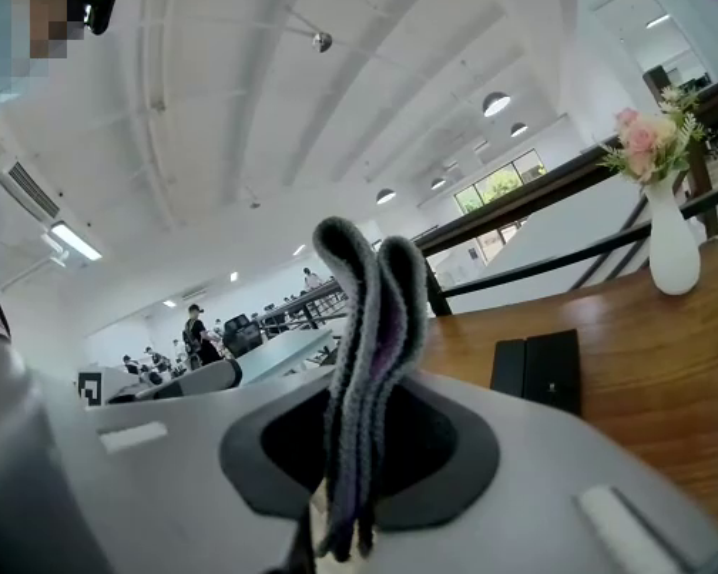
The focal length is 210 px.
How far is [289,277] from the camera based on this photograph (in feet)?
19.619

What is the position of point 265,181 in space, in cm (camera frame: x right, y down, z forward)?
(-229.5, -252.5, 466.5)

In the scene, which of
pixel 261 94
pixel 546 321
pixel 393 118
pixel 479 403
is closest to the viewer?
pixel 479 403

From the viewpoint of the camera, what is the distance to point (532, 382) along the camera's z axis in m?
0.241

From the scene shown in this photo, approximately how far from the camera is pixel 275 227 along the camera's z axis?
5.469 m

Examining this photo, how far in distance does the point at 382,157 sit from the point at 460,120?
7.553ft

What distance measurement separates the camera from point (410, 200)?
649.2 centimetres

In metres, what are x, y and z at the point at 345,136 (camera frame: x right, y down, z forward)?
(-0.328, -3.438, 4.250)

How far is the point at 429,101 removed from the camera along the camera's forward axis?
3611 millimetres

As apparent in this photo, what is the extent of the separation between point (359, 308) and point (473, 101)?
20.111 feet

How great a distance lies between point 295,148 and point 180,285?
4.435 m

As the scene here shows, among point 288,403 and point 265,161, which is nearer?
point 288,403

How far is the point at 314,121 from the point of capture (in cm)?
355.0

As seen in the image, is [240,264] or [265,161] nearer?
[265,161]

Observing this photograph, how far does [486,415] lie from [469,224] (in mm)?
732

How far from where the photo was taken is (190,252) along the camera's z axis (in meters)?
4.618

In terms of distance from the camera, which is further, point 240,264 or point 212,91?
point 240,264

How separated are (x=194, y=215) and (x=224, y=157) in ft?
6.240

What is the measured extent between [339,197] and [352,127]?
7.008ft

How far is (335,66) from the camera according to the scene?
2.440 meters

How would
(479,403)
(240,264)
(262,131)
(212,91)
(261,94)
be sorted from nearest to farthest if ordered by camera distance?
(479,403)
(212,91)
(261,94)
(262,131)
(240,264)

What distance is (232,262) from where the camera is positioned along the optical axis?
5.185 m

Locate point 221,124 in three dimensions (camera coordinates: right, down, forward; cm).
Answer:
(-223.8, -253.7, 256.4)
